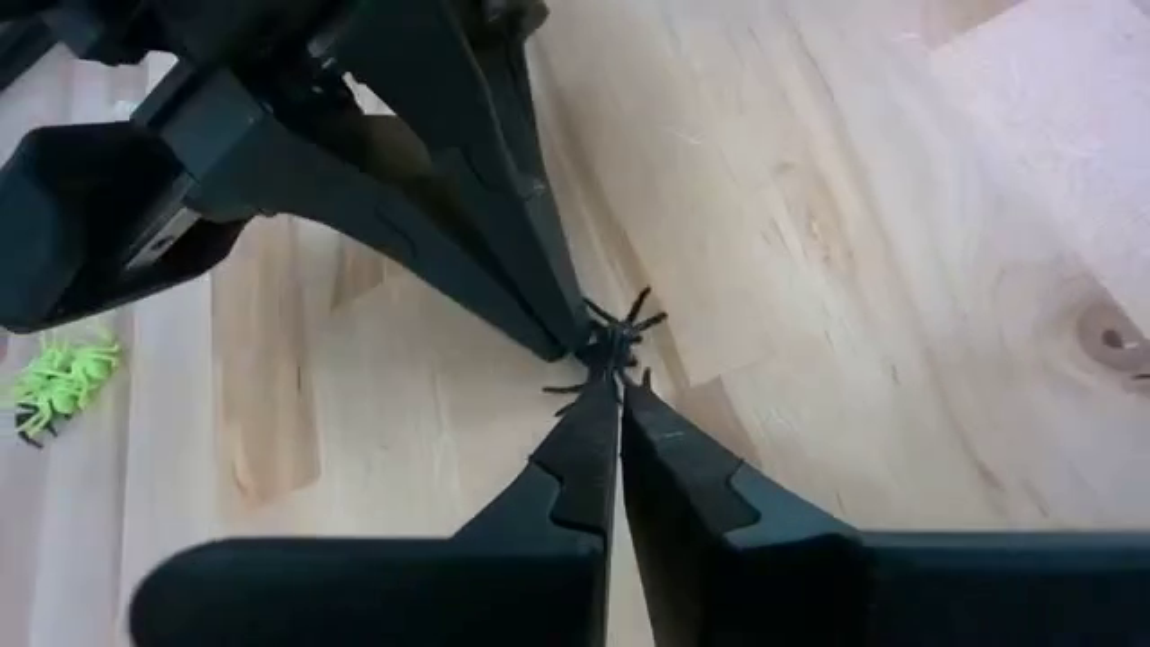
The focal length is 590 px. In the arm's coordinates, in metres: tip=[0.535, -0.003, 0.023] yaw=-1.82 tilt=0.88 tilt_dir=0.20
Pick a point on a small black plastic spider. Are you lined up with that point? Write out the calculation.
Small black plastic spider: at (604, 356)
Going straight down, the gripper lands at: (657, 434)
Error right in the image ≈ -0.011 m
Error up in the image ≈ 0.018 m
Image right, in the arm's axes = (cos(yaw), sin(yaw)) = (cos(-1.82), sin(-1.82)) = (-0.247, -0.969)
Image up, in the arm's axes = (-sin(yaw), cos(yaw)) = (0.969, -0.247)
Move = error right × image right + error up × image up = -0.011 × (-0.247, -0.969) + 0.018 × (0.969, -0.247) = (0.020, 0.006) m
New position = tip + move = (0.535, -0.003) + (0.020, 0.006) = (0.555, 0.003) m
Length of the move = √(0.020² + 0.006²) = 0.021 m
Lined up (within 0.02 m)? 0.021 ≥ 0.02, so no
